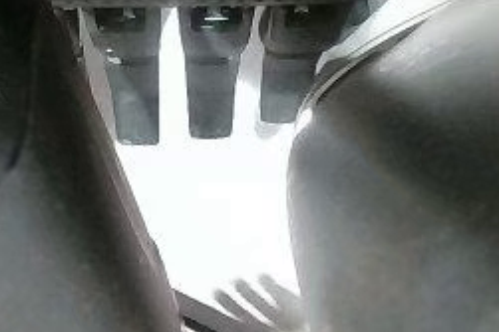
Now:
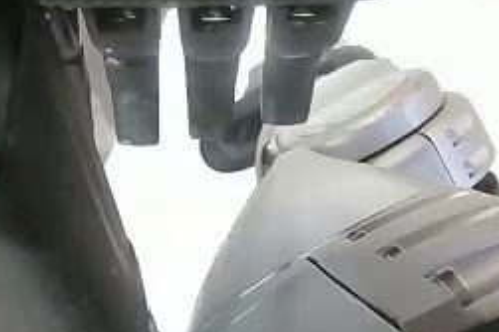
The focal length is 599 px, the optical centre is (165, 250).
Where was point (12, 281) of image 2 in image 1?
moved
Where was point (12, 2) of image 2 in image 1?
on the gripper
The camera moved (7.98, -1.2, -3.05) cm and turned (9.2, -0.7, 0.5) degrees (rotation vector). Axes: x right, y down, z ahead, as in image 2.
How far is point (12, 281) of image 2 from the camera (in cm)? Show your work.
Match in image 1: it moved, so can't triangulate
Depth by eye ≈ 6.2 cm
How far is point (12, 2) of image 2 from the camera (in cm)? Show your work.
Match in image 1: it moves with the camera, so can't triangulate
Depth by eye ≈ 5.7 cm
